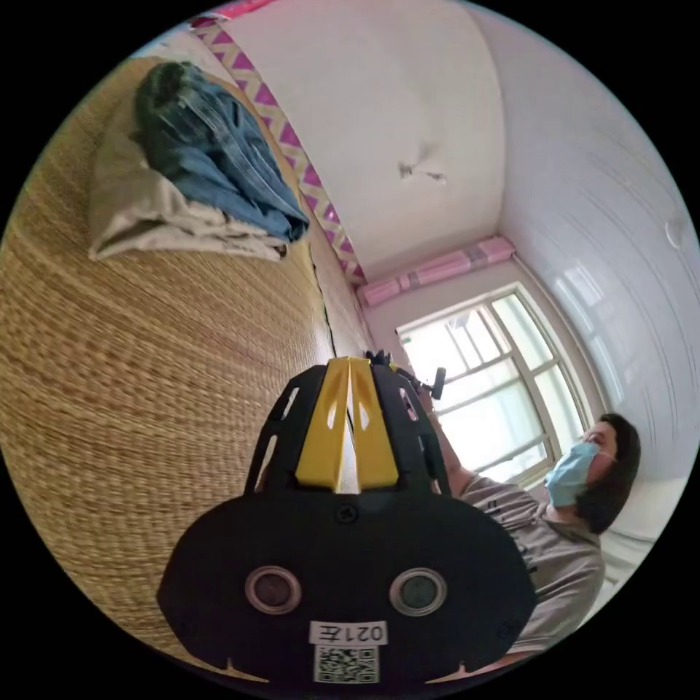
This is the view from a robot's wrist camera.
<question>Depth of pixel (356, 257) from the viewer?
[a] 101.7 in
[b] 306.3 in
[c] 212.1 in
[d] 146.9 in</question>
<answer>a</answer>
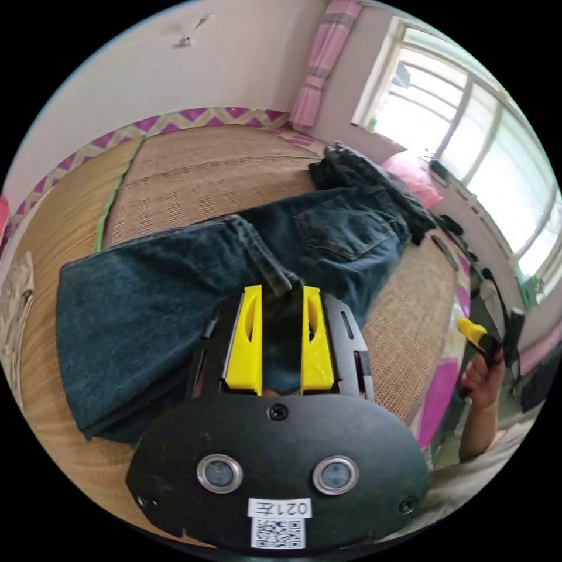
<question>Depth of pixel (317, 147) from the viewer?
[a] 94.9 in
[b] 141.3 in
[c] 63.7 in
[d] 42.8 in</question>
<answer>d</answer>
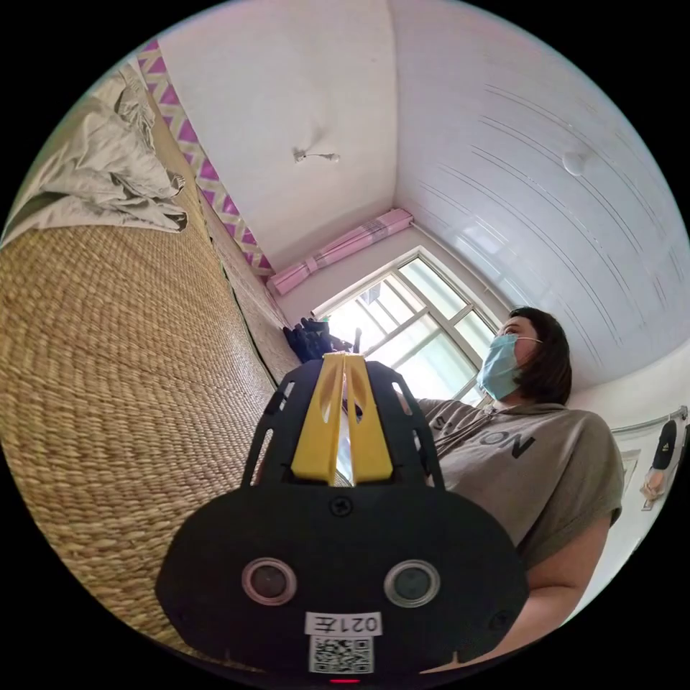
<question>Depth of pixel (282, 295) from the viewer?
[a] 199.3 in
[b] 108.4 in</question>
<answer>b</answer>
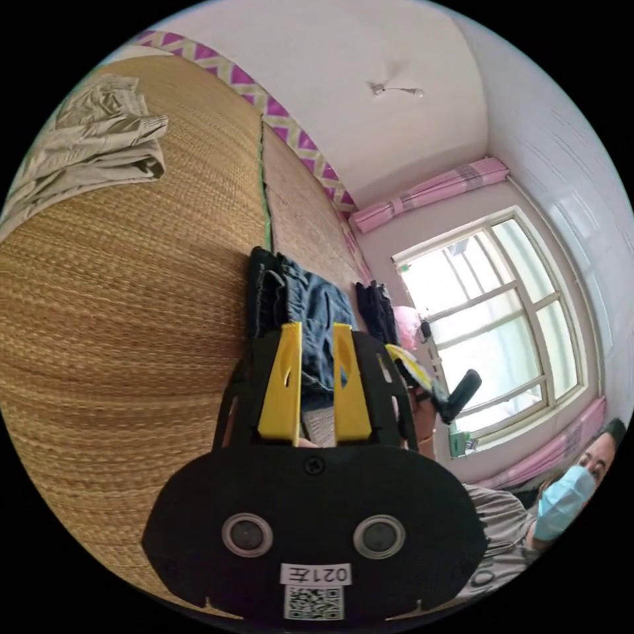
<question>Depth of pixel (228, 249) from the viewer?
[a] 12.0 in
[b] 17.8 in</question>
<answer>a</answer>
